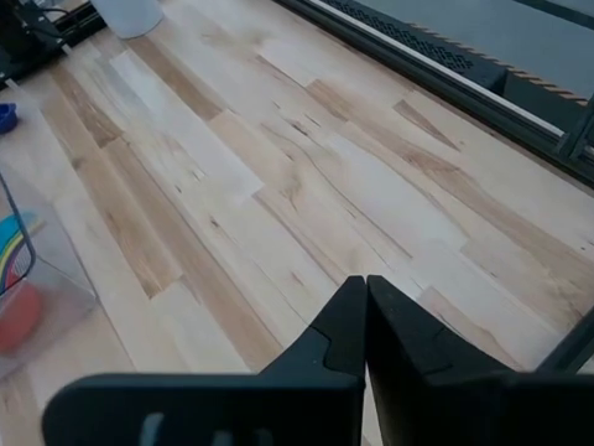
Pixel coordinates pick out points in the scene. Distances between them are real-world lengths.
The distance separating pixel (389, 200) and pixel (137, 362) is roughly 30.3 centimetres.
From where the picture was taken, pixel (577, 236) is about 35.7 centimetres away.
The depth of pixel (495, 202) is 39.5 centimetres.
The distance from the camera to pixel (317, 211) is 44.4 centimetres.
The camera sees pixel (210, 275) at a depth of 43.6 centimetres.
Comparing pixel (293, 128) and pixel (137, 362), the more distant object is pixel (293, 128).
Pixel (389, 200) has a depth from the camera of 42.9 centimetres.
